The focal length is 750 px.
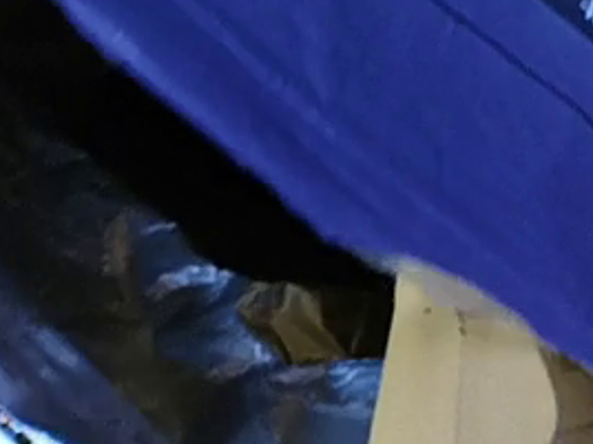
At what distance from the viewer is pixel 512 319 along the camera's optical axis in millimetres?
99

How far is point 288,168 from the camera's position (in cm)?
9.3

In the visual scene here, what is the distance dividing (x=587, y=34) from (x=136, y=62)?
0.266 feet

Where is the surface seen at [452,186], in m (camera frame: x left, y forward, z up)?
(-0.021, 0.102, 0.005)

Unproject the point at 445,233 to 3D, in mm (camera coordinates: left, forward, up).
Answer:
(-20, 99, -2)

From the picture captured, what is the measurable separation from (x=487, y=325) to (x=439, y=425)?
0.02 metres

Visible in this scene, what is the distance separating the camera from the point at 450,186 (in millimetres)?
102

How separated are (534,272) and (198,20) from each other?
0.06 metres

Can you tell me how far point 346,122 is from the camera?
0.325 feet

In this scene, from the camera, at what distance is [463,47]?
0.11 meters

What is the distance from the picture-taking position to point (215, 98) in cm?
9.1

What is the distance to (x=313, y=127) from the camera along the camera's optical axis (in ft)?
0.32

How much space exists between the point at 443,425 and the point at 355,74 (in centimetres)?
4.8

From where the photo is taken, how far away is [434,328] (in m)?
0.10

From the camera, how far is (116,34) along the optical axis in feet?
0.29

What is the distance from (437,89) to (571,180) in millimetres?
26

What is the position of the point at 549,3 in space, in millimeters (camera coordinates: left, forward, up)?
(-44, 122, 38)
